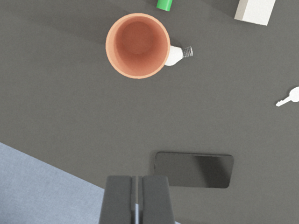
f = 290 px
| estimated depth of the key @ column 293, row 95 (cm) | 52.8 |
| the phone @ column 195, row 169 distance from viewpoint (cm) | 56.7 |
| the bulb @ column 178, row 55 camera range (cm) | 47.1 |
